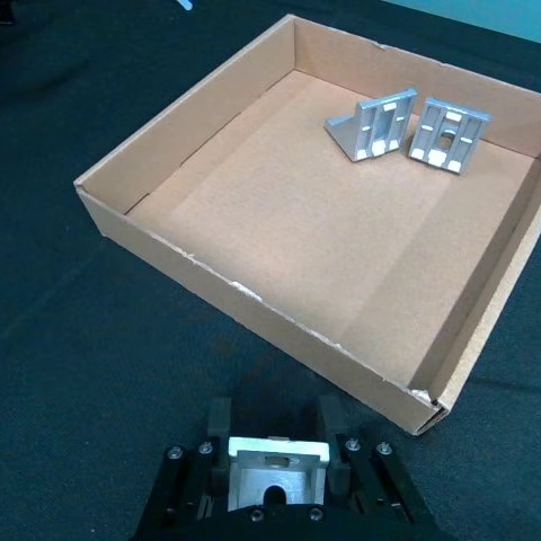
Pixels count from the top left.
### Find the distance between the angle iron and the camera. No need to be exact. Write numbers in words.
one hundred fifty-eight millimetres

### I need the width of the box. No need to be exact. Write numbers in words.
two hundred millimetres

